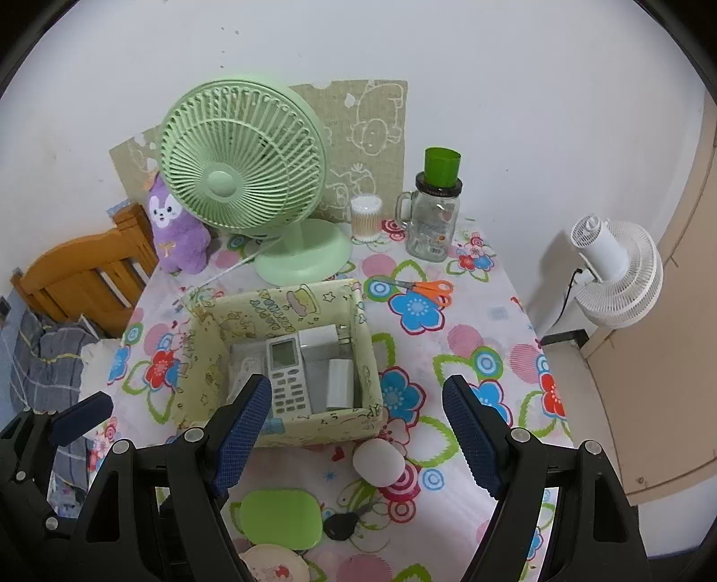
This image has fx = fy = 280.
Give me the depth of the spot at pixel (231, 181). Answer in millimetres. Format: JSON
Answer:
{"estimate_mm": 245}
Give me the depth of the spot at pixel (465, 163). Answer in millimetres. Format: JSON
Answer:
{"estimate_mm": 460}
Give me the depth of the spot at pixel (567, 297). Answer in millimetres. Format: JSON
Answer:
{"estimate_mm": 545}
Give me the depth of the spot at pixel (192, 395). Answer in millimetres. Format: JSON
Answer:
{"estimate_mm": 238}
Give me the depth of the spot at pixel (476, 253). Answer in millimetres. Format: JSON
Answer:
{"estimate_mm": 472}
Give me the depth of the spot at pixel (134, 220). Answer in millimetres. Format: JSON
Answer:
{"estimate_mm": 428}
